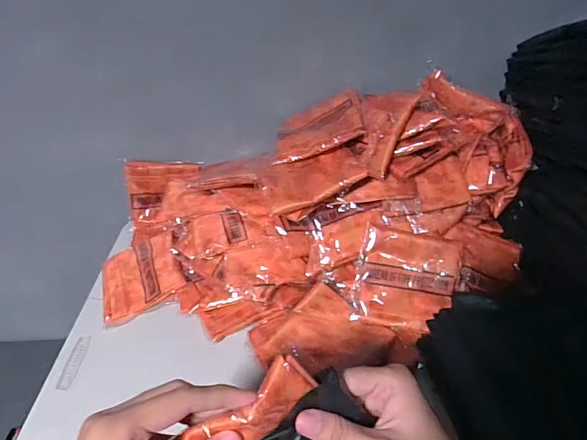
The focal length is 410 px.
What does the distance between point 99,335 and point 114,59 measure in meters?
0.816

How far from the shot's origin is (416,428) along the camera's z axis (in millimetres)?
278

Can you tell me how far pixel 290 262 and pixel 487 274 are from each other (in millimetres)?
269

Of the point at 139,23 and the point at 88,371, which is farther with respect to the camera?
the point at 139,23

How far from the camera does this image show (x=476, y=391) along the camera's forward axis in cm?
44.6

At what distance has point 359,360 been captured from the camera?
19.62 inches

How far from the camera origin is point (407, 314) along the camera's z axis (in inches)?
20.46

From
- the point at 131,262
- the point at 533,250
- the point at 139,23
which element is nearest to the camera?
the point at 533,250

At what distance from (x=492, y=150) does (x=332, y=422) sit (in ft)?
1.514

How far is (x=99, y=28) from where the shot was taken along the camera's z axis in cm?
104.5

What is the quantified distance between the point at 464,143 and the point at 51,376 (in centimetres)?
61.7

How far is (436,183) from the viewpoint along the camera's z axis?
21.70 inches

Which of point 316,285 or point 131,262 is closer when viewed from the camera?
point 316,285

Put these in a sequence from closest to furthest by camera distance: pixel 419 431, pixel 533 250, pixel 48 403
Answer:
pixel 419 431 → pixel 48 403 → pixel 533 250

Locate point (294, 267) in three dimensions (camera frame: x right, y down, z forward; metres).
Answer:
(0.001, 0.064, 0.555)

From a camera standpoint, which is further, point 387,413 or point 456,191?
point 456,191

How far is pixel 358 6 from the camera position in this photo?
825 millimetres

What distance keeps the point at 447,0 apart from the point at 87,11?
0.834 meters

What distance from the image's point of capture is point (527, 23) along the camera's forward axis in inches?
26.66

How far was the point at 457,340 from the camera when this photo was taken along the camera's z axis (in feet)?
1.541

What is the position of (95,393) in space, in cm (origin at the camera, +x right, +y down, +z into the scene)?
(-23.6, 20.7, 49.4)

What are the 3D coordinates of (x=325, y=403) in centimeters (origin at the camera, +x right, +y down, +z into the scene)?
(2.2, 12.5, 28.1)

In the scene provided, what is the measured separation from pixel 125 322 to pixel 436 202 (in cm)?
45.0
